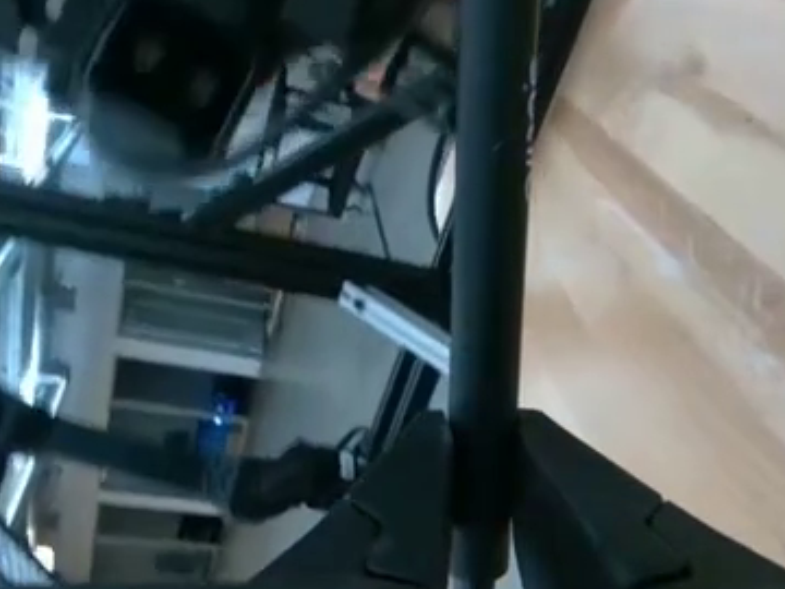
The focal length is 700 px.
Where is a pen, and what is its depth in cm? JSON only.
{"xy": [485, 208], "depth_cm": 9.4}
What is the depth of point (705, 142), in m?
0.334
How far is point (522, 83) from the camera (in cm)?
9.1
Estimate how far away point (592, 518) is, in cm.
7.0
